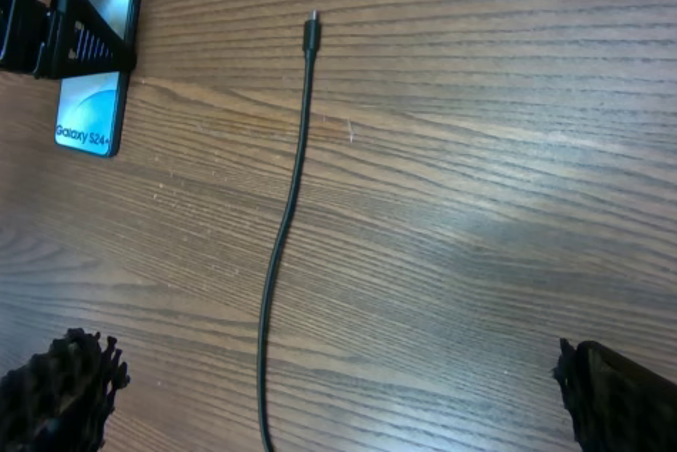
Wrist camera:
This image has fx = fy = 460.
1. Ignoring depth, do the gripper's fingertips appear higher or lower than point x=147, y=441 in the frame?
higher
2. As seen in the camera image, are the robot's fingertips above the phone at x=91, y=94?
no
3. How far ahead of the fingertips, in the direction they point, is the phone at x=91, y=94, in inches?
12.4 in
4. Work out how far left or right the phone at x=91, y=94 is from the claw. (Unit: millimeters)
left by 218 mm
